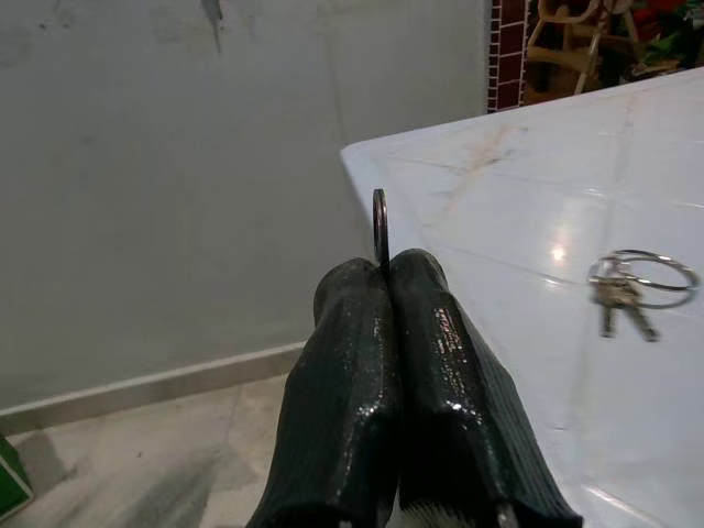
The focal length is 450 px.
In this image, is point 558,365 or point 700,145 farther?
point 700,145

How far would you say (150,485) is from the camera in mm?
957

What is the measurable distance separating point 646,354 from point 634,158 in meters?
0.212

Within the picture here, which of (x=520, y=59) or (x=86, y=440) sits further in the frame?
(x=86, y=440)

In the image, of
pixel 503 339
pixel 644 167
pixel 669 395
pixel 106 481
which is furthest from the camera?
pixel 106 481

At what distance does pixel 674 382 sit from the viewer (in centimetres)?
18.2

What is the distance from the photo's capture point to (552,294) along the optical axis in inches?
9.22

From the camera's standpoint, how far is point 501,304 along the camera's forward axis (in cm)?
23.5

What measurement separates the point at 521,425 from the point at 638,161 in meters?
0.356

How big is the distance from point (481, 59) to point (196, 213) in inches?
25.71

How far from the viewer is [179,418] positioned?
1096mm

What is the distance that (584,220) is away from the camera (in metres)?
0.286

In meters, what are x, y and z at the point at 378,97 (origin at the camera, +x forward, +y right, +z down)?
(0.882, 0.057, -0.315)

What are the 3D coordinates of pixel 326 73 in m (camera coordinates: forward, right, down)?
(0.851, -0.046, -0.350)

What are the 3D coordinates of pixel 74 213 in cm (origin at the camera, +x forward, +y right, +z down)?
(89.4, -55.5, -8.5)

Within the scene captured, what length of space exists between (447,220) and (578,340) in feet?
0.425

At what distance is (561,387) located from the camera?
0.188 meters

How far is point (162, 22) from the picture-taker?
77.0 centimetres

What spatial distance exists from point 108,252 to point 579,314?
0.950m

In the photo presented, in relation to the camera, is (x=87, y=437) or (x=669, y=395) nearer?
(x=669, y=395)

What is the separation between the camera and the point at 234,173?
0.903 metres

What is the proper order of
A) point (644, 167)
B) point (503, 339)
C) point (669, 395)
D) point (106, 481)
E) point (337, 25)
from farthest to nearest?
point (106, 481) → point (337, 25) → point (644, 167) → point (503, 339) → point (669, 395)
